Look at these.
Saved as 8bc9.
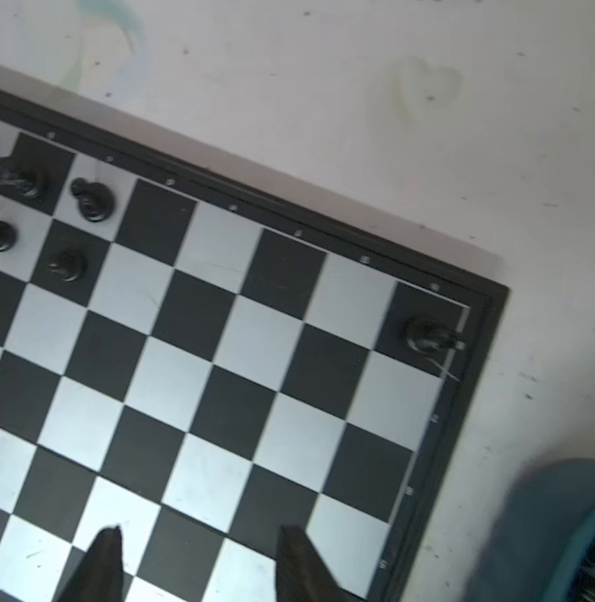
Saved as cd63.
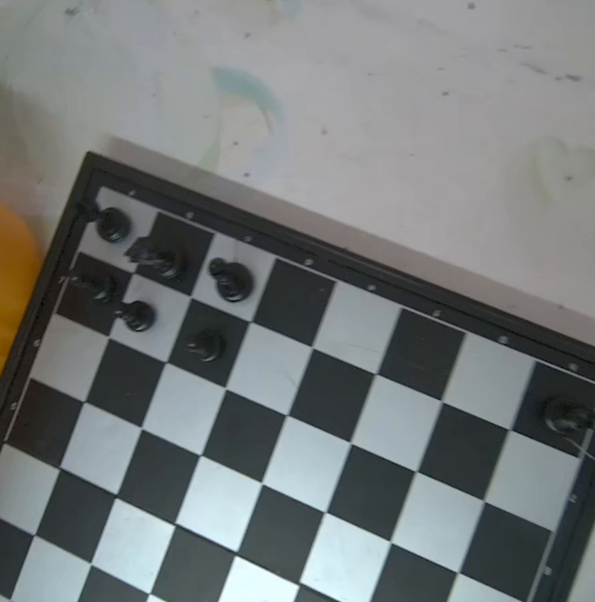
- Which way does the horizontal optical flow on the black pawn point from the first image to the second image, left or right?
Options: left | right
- right
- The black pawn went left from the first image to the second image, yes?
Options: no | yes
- no
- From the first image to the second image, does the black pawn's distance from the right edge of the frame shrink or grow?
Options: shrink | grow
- shrink
